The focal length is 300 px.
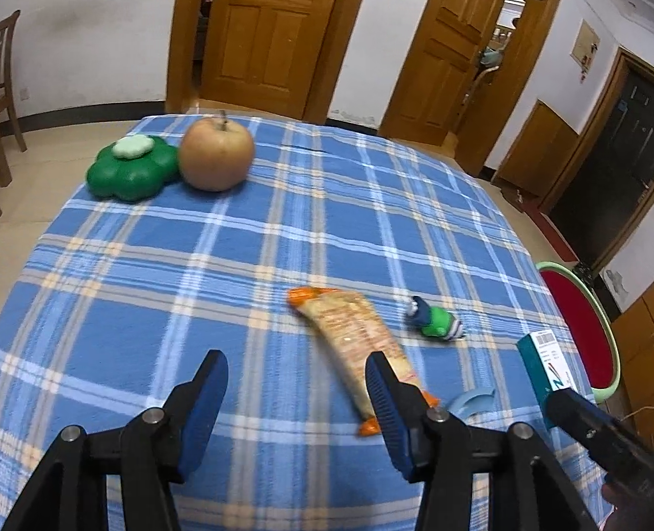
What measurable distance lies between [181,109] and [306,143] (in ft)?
5.41

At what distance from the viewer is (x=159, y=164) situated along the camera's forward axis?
224 mm

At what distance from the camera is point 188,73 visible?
1.43 meters

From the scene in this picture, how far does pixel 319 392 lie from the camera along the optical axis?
0.516 ft

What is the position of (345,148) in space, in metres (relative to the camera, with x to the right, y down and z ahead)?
(0.026, -0.156, 0.381)

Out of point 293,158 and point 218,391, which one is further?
point 293,158

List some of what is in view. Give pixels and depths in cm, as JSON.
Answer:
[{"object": "apple", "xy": [216, 152], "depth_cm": 21.6}, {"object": "small green toy", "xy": [435, 322], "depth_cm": 19.7}, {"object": "blue checked tablecloth", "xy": [254, 248], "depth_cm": 21.8}, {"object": "box", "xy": [547, 361], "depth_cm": 20.3}, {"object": "orange snack packet", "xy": [356, 341], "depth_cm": 16.4}, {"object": "pale blue scrap", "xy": [471, 398], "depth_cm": 16.9}]

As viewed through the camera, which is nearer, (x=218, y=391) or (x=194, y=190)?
(x=218, y=391)

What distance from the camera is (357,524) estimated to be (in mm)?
110

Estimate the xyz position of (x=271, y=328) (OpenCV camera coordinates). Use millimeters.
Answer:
(-33, 38, 177)

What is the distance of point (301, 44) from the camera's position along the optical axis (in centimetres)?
150.9

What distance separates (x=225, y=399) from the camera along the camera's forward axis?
0.14 meters

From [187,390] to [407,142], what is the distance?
2.46m

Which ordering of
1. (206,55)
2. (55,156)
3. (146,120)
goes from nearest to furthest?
(146,120), (55,156), (206,55)

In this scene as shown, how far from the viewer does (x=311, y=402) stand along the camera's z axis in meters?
0.15

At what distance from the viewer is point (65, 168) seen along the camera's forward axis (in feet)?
3.32

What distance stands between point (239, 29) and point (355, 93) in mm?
887

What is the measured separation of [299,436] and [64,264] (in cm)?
19.5
